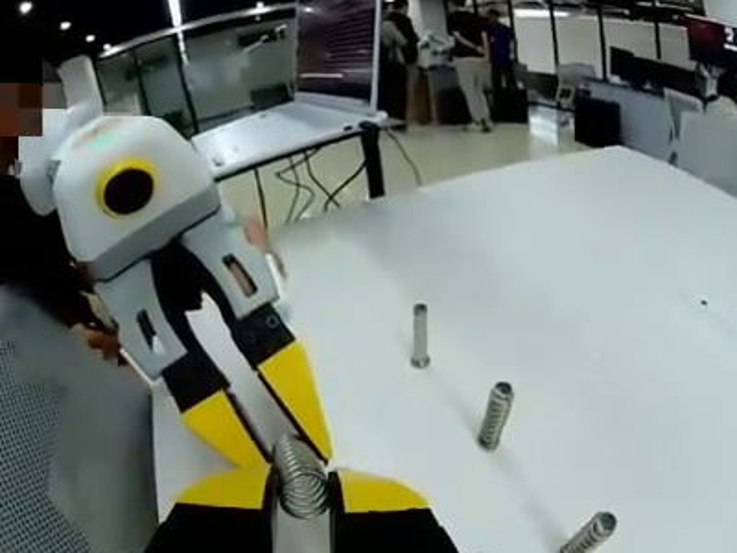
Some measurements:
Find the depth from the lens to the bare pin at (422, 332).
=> roughly 30.4 cm
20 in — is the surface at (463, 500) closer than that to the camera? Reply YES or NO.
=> YES
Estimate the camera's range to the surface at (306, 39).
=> roughly 66.4 cm
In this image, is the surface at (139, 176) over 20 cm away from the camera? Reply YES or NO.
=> NO
